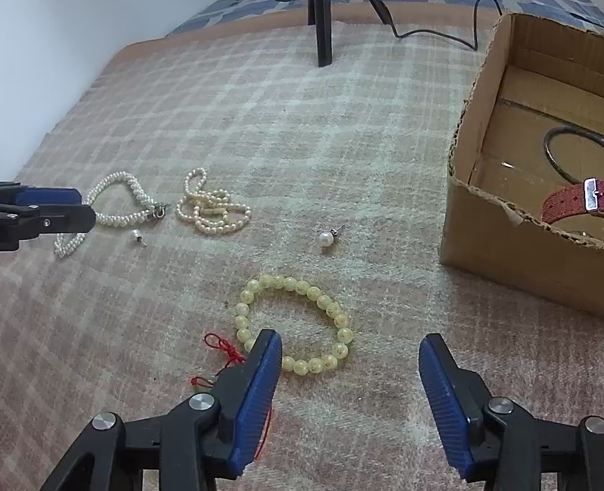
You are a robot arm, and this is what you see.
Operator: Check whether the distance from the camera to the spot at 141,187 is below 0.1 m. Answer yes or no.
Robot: No.
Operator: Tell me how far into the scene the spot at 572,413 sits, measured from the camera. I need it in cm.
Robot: In this image, the depth of the spot at 572,413 is roughly 11 cm.
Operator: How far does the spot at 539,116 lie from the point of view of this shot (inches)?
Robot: In camera coordinates, the spot at 539,116 has a depth of 8 in.
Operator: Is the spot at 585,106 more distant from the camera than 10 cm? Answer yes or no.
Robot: Yes.
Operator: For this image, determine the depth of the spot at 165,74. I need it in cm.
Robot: The distance between the lens and the spot at 165,74 is 43 cm.
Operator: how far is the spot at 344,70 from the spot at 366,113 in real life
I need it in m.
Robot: distance from the spot at 366,113 to the spot at 344,70 is roughly 0.08 m
